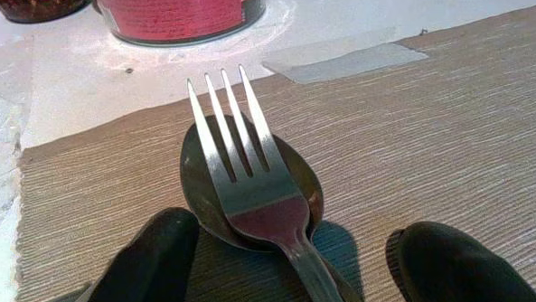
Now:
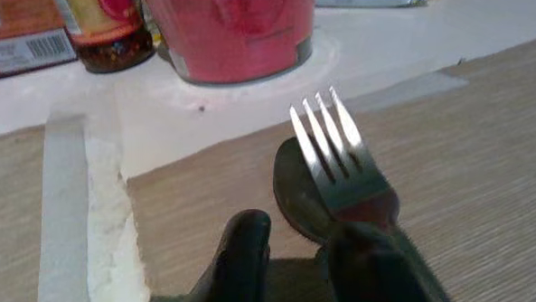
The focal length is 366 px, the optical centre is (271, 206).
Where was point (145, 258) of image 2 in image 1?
[22, 247]
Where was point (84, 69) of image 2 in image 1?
[2, 16]
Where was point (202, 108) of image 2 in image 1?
[129, 70]
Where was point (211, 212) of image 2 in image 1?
[112, 194]
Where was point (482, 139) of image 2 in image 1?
[431, 121]
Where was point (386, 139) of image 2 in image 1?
[326, 116]
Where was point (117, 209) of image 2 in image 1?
[6, 186]
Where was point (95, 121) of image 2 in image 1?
[3, 78]
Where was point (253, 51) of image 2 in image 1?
[190, 5]
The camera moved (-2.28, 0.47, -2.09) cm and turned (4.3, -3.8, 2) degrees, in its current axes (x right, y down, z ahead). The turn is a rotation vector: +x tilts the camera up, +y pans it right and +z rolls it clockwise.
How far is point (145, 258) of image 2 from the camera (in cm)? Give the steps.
Match in image 1: (22, 247)
Lens distortion: small
Without the rotation = (22, 247) rotated by (-4.3, 3.8, -2) degrees = (55, 281)
Shift in x = 55 - 145 = -90 px
Pixels from centre = 55 - 271 = -216 px
Depth = (focal length × move right - pixels from centre × move ahead) / shift = (366 × (-2.28) - (-216) × (-2.09)) / (-90) = (-834.48 - 451.44) / (-90) = -1285.92 / (-90) = 14.3 cm
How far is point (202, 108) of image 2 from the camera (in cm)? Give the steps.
Match in image 1: (129, 70)
Lens distortion: small
Without the rotation = (129, 70) rotated by (-4.3, 3.8, -2) degrees = (155, 108)
Shift in x = 155 - 202 = -47 px
Pixels from centre = 155 - 271 = -116 px
Depth = (focal length × move right - pixels from centre × move ahead) / shift = (366 × (-2.28) - (-116) × (-2.09)) / (-47) = (-834.48 - 242.44) / (-47) = -1076.92 / (-47) = 22.9 cm
